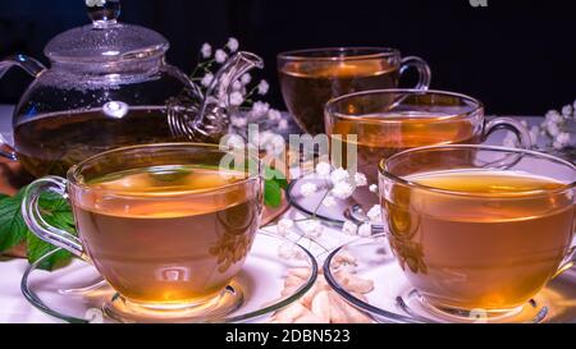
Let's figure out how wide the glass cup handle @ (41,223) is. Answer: It's about 1.0 in across.
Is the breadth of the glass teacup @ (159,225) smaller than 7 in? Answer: yes
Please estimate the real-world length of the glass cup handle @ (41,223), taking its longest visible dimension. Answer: That's around 1.8 in.
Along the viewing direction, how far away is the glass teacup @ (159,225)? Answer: It's roughly 25.0 in from the lens.
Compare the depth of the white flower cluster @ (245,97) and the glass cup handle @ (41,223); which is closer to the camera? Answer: The glass cup handle is in front.
